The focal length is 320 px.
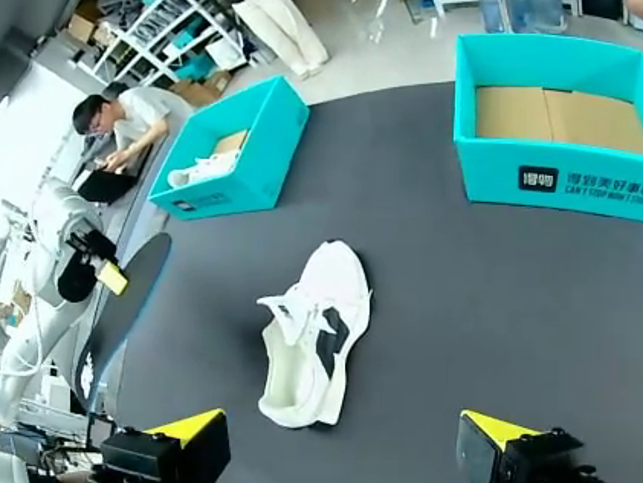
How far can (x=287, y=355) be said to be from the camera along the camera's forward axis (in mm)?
417

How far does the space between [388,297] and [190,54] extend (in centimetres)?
452.7

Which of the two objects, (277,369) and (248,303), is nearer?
(277,369)

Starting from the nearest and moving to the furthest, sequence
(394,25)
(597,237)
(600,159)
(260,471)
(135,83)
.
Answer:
(600,159), (597,237), (260,471), (394,25), (135,83)

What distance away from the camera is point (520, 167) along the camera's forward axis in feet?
1.174

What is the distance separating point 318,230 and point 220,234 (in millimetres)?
286

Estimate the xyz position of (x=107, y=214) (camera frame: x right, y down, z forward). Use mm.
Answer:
(-1134, -194, 1438)

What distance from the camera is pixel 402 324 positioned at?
441 mm

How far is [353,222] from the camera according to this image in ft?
1.857

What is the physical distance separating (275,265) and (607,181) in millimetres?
578

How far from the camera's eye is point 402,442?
0.363 m

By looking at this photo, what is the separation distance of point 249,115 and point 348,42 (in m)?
2.246

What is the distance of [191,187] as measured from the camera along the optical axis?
0.671 metres

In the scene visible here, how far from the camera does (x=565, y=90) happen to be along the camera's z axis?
45.4 centimetres

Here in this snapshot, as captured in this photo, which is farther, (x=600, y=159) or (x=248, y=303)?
(x=248, y=303)

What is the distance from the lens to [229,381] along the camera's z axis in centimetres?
55.7

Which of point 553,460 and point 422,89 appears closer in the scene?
point 553,460

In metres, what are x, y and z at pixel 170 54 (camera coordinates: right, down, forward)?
(-1.828, -2.349, 3.109)

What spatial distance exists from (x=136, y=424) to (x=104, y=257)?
23.23 inches

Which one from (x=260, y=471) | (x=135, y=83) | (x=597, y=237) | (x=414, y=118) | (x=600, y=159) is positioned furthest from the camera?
(x=135, y=83)

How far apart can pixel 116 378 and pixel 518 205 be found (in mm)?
1129

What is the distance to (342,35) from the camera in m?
2.616

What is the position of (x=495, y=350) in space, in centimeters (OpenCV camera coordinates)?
(22.9, 13.6, 35.9)
